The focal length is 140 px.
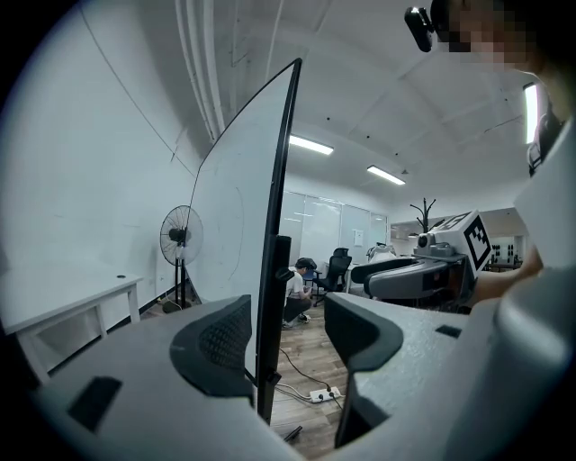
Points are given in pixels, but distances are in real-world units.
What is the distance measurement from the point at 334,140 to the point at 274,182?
11.850 ft

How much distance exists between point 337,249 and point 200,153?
3407 mm

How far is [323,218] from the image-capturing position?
3.68 meters

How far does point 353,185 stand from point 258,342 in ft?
15.45

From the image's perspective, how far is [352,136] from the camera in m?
2.80

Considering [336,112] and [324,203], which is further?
[324,203]

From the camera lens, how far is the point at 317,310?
2279mm

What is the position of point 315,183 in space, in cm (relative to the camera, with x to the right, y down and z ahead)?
(73.2, -131.8, 370.4)

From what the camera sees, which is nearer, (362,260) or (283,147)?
(283,147)

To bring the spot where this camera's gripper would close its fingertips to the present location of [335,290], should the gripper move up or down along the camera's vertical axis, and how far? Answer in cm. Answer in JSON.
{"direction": "down", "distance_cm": 109.6}

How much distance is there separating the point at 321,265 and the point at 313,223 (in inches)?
44.61

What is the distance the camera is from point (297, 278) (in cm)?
182.6

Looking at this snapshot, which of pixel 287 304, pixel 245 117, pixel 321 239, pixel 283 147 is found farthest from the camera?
pixel 321 239

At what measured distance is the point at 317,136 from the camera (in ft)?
9.45

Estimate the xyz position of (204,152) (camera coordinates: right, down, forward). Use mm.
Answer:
(-1889, -1720, 2505)

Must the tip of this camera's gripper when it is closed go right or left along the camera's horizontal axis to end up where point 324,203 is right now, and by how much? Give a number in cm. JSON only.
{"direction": "right", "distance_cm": 97.4}

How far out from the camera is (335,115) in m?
2.35

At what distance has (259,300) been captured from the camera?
0.647 feet

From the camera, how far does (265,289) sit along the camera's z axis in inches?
7.50

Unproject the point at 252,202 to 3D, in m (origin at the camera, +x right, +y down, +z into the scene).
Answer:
(-0.074, -0.055, 0.264)

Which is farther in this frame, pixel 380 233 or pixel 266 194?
pixel 380 233

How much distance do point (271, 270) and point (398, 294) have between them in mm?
158

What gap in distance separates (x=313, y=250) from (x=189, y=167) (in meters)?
3.36

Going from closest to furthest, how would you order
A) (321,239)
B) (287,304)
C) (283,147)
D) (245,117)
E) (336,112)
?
(283,147), (245,117), (287,304), (336,112), (321,239)

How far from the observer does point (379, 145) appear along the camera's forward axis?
9.427 feet

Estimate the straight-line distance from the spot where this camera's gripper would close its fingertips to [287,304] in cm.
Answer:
190.0

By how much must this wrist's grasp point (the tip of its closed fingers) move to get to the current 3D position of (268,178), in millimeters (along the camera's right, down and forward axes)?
(-46, -146, 126)
